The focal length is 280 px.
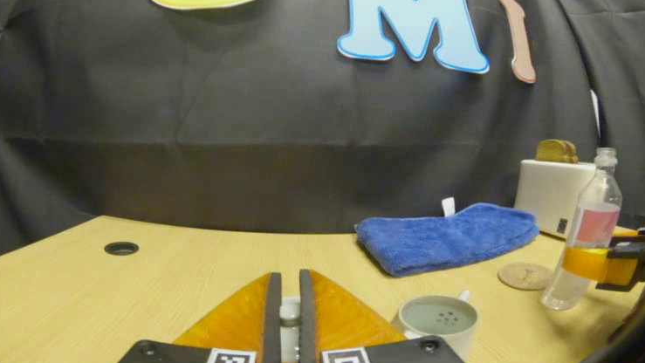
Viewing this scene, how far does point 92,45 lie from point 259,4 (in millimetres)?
381

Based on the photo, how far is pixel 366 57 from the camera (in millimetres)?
510

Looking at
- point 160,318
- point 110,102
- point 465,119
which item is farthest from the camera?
point 465,119

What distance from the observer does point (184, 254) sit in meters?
0.39

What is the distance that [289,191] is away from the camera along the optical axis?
0.52 meters

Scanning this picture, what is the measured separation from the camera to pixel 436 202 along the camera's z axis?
0.59 metres

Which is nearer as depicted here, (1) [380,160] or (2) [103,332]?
(2) [103,332]

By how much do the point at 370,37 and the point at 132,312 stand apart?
0.65 m

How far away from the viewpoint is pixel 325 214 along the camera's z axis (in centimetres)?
54.8

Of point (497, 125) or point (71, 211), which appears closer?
point (71, 211)

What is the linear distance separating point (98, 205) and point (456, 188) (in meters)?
0.80

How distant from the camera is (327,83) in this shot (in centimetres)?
50.4

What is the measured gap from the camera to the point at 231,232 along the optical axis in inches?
20.30

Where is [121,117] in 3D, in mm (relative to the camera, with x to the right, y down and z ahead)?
(-384, -132, 422)

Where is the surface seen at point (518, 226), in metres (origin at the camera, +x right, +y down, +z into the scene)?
(0.401, 0.115, 0.459)

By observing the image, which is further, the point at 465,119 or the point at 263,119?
the point at 465,119

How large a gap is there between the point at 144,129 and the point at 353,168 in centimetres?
41.5

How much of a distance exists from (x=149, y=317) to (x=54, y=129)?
0.51 meters

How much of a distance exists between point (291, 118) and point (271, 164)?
104 millimetres

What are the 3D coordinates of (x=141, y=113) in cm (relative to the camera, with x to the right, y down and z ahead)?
(-34.0, -13.9, 43.2)

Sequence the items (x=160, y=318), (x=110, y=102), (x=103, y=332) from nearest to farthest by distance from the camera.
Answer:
(x=103, y=332)
(x=160, y=318)
(x=110, y=102)

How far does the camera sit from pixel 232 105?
472 millimetres

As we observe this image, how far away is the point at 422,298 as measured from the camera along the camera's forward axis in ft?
0.65
